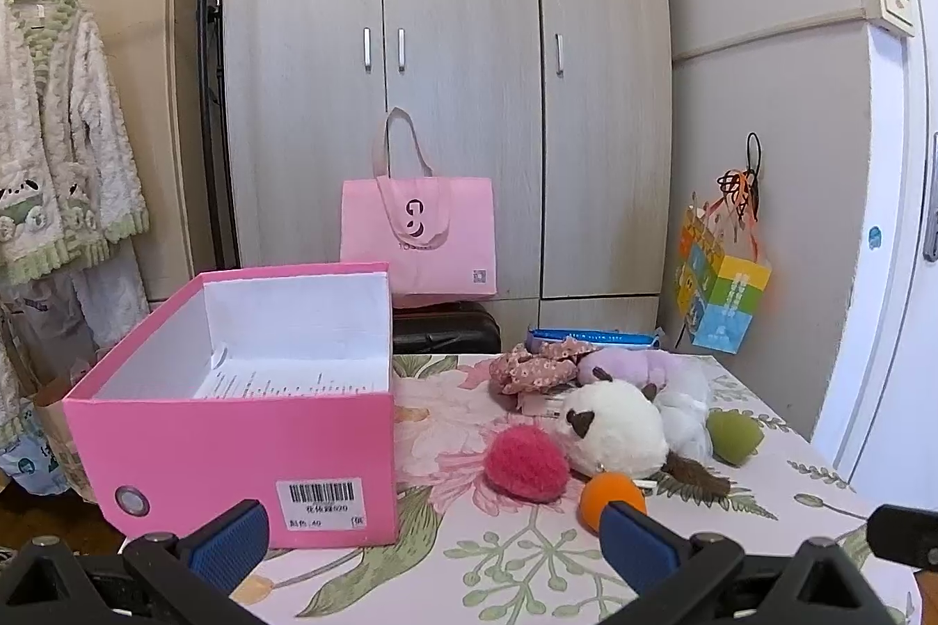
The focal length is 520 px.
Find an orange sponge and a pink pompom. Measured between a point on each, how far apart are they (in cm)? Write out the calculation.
Orange sponge: at (609, 486), depth: about 31.1 cm
Pink pompom: at (525, 464), depth: about 33.9 cm
Offset across the image: about 5.2 cm
Depth offset = 33.9 - 31.1 = 2.8 cm
Straight-line distance = sqrt(offset across the image^2 + depth offset^2) = sqrt(5.2^2 + 2.8^2) = 5.9 cm
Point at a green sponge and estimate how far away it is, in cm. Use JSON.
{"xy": [737, 436], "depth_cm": 36.6}
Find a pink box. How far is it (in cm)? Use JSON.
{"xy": [239, 426], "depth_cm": 26.5}
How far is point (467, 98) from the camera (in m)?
1.001
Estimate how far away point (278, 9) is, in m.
0.863
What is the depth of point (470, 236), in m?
1.015
